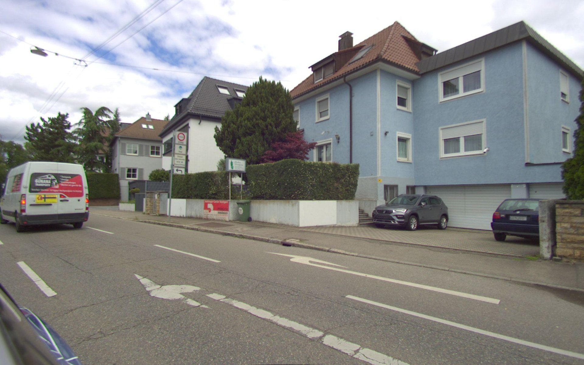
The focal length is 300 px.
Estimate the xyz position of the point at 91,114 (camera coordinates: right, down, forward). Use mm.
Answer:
(-25226, -8412, 39114)

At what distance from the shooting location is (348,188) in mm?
13690

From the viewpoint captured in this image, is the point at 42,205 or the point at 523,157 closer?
the point at 42,205

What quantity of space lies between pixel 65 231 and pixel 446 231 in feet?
40.2

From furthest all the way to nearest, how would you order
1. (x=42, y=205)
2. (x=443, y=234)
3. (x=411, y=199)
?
(x=411, y=199)
(x=42, y=205)
(x=443, y=234)

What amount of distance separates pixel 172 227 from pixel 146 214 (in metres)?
5.89

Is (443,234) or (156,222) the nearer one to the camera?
(443,234)

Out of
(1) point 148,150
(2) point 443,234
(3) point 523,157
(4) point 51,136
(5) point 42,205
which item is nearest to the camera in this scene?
(2) point 443,234

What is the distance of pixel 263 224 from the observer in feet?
35.9

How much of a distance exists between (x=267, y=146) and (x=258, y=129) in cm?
92

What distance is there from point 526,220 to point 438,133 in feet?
24.5

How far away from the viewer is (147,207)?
19.1 meters

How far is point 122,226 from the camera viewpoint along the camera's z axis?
11057mm

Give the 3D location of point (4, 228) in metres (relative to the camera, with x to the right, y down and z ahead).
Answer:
(-9.60, 1.54, 10.30)

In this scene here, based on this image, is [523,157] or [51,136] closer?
[523,157]

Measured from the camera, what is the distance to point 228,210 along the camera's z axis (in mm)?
13601

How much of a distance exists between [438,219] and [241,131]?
33.9ft

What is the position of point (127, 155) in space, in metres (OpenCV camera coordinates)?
(-19.45, -3.03, 36.97)

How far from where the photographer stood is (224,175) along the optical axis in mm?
14161

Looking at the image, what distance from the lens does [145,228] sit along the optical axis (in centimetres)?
1061

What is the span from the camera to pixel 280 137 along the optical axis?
50.9ft

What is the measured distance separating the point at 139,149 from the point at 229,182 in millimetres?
28430

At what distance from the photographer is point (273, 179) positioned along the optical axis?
1289 cm
